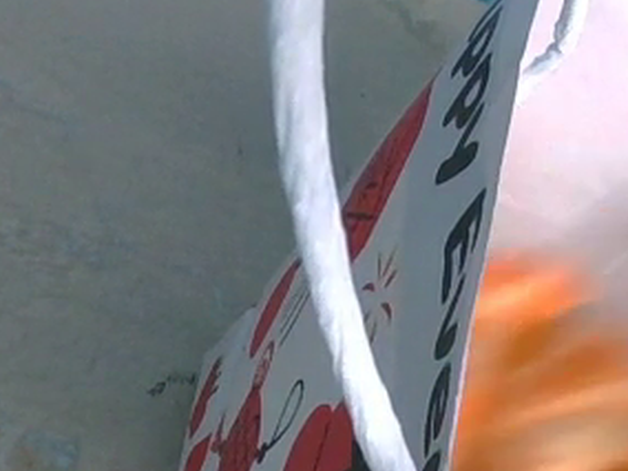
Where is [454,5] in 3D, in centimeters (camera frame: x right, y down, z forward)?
(9.4, -15.2, 58.3)

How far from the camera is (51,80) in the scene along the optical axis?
17.36 inches

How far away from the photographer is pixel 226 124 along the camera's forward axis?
0.46 metres

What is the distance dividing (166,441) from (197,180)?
0.14m

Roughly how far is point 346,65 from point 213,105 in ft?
0.30

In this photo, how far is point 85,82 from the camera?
1.466 ft

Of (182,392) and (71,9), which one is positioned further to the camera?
(71,9)

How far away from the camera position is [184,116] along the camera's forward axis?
457 millimetres

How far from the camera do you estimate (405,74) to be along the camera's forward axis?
532mm

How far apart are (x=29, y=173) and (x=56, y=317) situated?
0.07m

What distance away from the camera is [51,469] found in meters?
0.34

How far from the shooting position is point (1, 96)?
0.43m

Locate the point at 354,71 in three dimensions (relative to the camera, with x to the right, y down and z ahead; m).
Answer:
(0.025, -0.095, 0.517)

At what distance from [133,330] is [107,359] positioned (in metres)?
0.02

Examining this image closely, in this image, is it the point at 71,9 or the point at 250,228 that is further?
the point at 71,9

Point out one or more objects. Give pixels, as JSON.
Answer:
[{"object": "cord handle", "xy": [323, 231]}]

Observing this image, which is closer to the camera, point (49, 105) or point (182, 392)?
point (182, 392)

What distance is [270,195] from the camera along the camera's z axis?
0.45 metres
